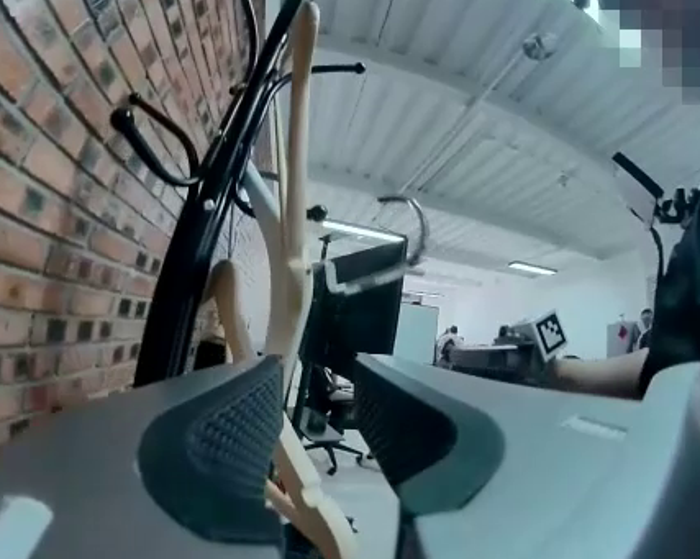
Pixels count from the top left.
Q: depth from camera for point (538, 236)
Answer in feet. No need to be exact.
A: 11 ft
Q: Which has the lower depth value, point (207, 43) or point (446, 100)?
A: point (207, 43)
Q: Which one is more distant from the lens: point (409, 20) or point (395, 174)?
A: point (395, 174)
